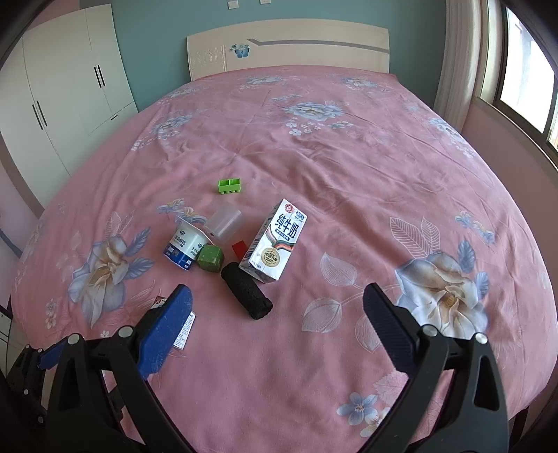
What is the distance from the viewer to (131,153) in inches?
25.03

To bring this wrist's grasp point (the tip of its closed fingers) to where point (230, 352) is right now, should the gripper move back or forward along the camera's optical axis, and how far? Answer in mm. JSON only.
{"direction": "forward", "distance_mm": 101}

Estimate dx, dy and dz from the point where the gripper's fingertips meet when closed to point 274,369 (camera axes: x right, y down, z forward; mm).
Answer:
(-4, 130, 84)

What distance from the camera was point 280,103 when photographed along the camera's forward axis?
0.776 metres

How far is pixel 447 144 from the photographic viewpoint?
1.742 ft

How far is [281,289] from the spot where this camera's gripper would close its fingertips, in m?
0.164

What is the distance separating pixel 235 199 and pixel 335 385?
354 millimetres

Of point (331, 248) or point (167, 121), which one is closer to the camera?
point (331, 248)

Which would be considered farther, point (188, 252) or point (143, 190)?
point (143, 190)

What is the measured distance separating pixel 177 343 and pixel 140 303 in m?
0.099

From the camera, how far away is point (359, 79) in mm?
1090

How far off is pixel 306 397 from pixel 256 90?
1215 mm

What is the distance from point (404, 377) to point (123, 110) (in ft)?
9.236

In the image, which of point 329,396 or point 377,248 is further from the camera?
point 377,248

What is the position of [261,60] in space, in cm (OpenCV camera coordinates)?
(-12.6, -142.5, 141.1)

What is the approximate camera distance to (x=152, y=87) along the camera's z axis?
1691 millimetres

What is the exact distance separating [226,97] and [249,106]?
0.270 m

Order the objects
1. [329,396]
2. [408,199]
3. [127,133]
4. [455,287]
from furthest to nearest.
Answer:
[127,133], [408,199], [455,287], [329,396]

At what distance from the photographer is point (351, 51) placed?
123.7cm

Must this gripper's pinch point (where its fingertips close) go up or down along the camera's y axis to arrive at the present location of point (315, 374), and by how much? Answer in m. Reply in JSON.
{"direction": "down", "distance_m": 0.132}

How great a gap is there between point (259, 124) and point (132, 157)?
468 millimetres

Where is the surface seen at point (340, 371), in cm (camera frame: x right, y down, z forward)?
(7.4, 16.7, 20.0)

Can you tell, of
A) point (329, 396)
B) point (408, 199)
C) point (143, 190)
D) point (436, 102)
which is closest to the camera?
point (329, 396)

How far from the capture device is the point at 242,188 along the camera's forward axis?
0.429 metres

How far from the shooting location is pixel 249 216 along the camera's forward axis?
37.7cm

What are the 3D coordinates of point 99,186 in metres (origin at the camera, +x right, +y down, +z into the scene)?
(-0.591, -0.140, 0.522)

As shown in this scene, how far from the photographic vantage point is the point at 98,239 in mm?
371
